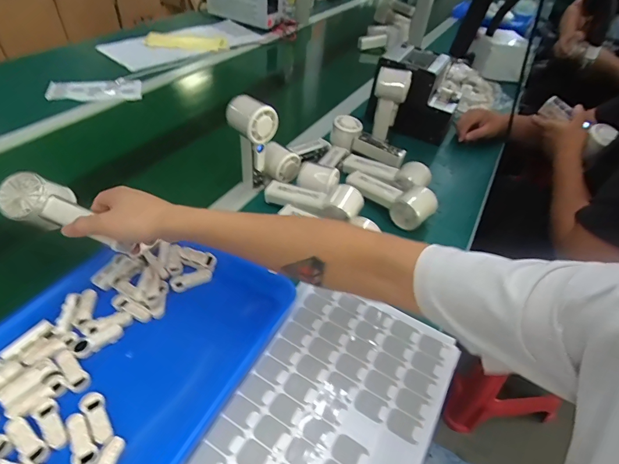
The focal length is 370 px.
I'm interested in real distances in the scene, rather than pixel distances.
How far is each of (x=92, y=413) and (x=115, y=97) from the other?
717 mm

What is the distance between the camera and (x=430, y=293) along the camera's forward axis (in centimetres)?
30.5

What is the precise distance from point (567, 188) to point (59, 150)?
117.1cm

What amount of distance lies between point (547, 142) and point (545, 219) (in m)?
0.180

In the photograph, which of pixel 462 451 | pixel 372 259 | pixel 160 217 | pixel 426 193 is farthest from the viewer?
pixel 462 451

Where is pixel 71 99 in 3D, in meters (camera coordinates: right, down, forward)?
(-0.536, -0.298, 0.829)

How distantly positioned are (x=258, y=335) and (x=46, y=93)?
0.780 metres

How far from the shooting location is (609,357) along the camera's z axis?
0.734 feet

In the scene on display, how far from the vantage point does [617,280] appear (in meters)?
0.230

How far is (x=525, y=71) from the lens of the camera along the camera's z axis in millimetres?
1221

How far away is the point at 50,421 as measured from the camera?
1.134 feet

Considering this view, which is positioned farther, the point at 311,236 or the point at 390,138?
the point at 390,138

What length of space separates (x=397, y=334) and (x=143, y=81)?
0.836 meters

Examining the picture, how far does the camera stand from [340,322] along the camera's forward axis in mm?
461

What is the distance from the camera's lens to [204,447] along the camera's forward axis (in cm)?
34.8

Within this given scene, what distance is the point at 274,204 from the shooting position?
24.12 inches

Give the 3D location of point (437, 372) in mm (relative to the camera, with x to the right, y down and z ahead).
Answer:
(147, 162, 425)

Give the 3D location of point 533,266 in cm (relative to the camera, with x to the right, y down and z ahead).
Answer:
(17.3, 2.6, 28.4)

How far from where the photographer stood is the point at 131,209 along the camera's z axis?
0.397 metres

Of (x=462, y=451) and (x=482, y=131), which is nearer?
(x=482, y=131)

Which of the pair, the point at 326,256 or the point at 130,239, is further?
the point at 130,239

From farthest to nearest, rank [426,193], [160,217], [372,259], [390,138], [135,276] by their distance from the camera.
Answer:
1. [390,138]
2. [426,193]
3. [135,276]
4. [160,217]
5. [372,259]

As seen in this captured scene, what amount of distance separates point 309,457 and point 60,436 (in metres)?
0.231
